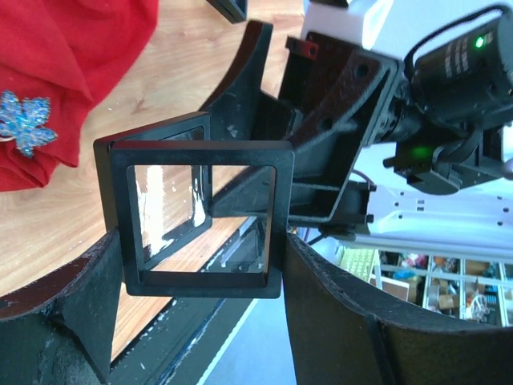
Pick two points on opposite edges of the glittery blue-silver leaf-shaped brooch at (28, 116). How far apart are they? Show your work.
Actual span ≈ 3.3 cm
Edges: (16, 142), (38, 98)
Span in the image = √((38 - 16)² + (142 - 98)²) = 49 px
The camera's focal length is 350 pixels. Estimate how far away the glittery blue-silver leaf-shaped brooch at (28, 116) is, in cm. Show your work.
Distance = focal length × actual span / span in the image = 350 × 3.3 / 49 = 23.6 cm
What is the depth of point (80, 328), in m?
0.085
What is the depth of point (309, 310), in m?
0.102
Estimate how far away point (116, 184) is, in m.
0.129
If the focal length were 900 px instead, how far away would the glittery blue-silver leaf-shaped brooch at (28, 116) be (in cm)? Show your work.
Distance = focal length × actual span / span in the image = 900 × 3.3 / 49 = 60.6 cm
